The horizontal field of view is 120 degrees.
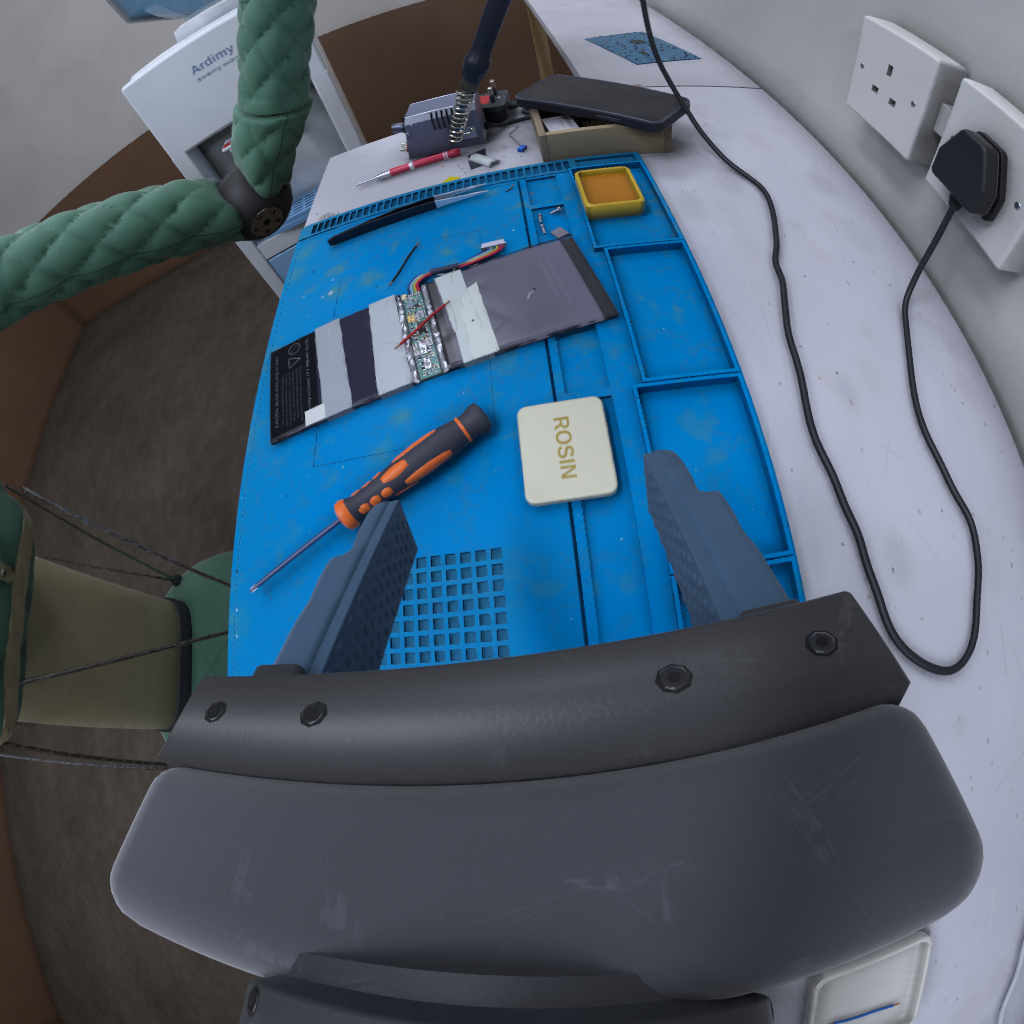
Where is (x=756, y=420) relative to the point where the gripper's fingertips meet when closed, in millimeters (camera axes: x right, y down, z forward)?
(119, -43, 68)

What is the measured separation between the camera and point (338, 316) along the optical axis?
305 mm

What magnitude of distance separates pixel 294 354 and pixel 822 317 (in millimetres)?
342

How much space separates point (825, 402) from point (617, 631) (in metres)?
0.17

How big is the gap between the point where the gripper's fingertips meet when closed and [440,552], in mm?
92

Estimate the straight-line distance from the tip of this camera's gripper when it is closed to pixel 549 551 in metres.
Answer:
0.07

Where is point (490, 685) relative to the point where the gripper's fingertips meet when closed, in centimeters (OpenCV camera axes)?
(-0.7, 2.6, -9.0)

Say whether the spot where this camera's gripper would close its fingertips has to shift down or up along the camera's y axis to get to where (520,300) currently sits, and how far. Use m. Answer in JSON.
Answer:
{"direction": "up", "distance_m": 0.123}

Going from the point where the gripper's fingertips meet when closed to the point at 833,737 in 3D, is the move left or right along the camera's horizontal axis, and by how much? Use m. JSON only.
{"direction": "right", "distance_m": 0.031}

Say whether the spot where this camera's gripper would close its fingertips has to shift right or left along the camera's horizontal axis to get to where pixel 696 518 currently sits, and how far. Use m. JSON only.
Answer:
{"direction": "right", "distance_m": 0.038}

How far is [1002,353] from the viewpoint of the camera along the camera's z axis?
0.619 ft

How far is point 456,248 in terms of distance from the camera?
1.005 feet

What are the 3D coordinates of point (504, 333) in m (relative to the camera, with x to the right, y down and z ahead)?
(-0.004, -0.101, 0.265)

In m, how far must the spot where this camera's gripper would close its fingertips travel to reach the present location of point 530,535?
0.08

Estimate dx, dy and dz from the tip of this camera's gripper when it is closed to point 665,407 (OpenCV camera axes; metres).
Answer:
(0.075, -0.051, 0.087)

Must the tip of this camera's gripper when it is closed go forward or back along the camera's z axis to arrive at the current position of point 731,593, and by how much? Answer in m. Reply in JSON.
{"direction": "back", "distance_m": 0.070}

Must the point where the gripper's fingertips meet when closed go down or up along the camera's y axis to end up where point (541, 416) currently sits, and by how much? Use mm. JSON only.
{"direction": "up", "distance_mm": 45}

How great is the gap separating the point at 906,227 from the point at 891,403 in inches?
7.31

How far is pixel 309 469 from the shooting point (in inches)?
10.42

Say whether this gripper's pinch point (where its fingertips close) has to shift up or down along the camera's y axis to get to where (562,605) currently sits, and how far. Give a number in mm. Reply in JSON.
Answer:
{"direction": "down", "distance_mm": 44}
